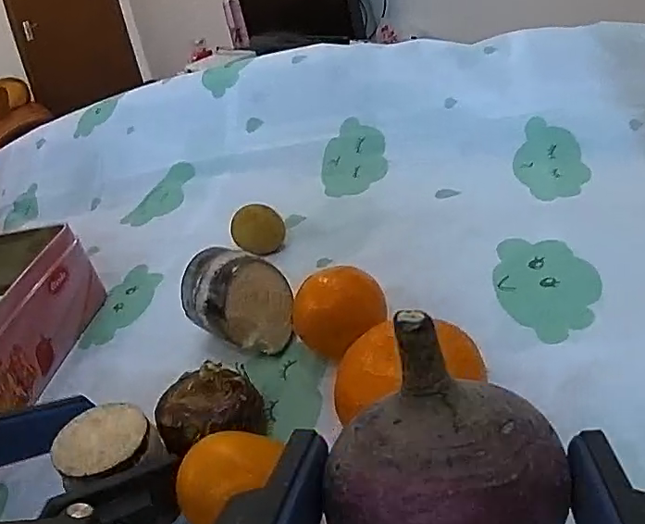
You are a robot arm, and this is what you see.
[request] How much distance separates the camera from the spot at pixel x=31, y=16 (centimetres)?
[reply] About 355.7 centimetres.
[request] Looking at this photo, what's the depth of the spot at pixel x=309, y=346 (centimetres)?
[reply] Somewhere near 21.5 centimetres.
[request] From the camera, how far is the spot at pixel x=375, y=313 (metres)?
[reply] It's about 0.204 metres away.
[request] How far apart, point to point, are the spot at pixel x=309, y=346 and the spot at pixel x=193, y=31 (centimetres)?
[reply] Roughly 323.4 centimetres in a straight line.
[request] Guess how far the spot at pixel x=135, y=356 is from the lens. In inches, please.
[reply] It's 10.2 inches away.
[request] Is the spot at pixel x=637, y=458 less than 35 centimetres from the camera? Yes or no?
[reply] Yes
